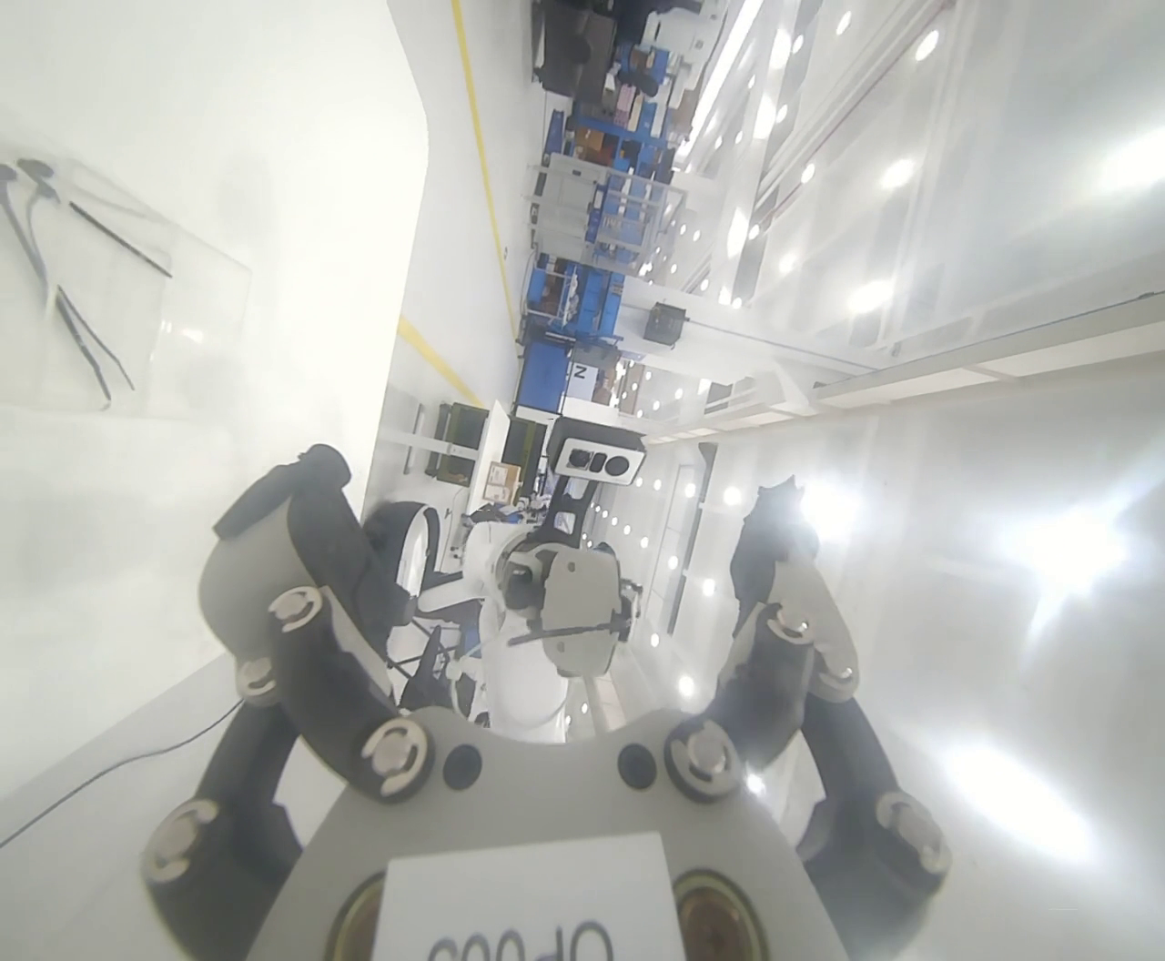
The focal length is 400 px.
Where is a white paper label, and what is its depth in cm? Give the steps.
Location: (596, 899)
Opposite edges: (383, 896), (672, 896)
Apparent size = 672 − 383 = 289 px
Physical size ≈ 3.2 cm
Depth = focal length × physical size / apparent size = 400 × 3.2 / 289 = 4.4 cm
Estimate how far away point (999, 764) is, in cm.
306.4
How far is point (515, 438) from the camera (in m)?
3.040
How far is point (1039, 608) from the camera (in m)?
3.105
